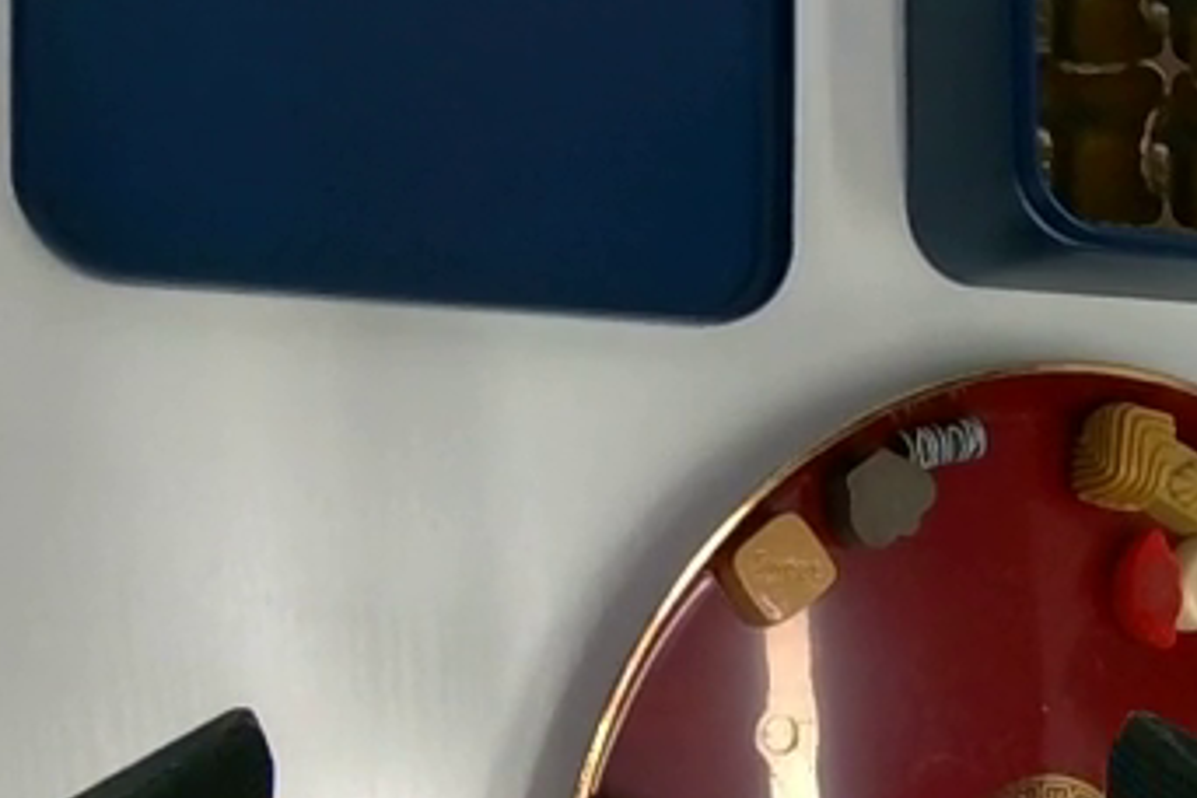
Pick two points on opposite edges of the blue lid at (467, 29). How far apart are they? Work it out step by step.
Actual size ~ 19.0 cm
Endpoints: (15, 29), (789, 29)
Apparent size = 789 - 15 = 774 px
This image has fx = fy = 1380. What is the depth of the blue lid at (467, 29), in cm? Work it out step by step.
Distance from the camera = focal length * actual size / apparent size = 1380 * 19.0 / 774 = 33.9 cm
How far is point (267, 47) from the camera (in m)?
0.326
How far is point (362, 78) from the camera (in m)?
0.333
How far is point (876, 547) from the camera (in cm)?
36.0
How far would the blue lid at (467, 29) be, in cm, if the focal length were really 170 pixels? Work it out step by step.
Distance from the camera = focal length * actual size / apparent size = 170 * 19.0 / 774 = 4.2 cm
